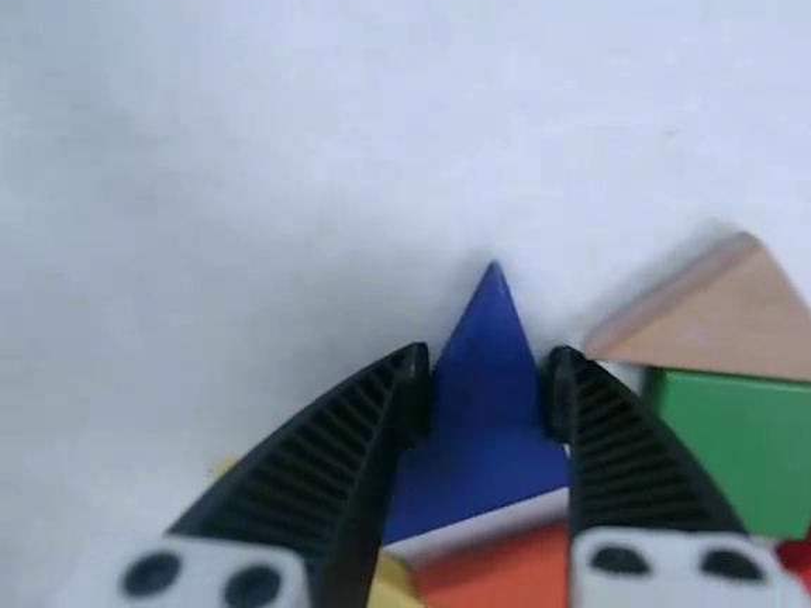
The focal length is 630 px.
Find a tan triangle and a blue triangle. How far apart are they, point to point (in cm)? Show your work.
Tan triangle: at (727, 304), depth ≈ 10.3 cm
Blue triangle: at (485, 425), depth ≈ 11.8 cm
Gap in the image plane ≈ 4.5 cm
Depth gap = 11.8 − 10.3 = 1.5 cm
Distance = √(gap in the image plane² + depth gap²) = √(4.5² + 1.5²) = 4.7 cm
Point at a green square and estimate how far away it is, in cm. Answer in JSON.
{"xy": [746, 439], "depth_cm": 11.1}
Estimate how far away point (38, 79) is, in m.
0.10
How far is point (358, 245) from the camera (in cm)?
10.7
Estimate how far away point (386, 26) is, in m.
0.09
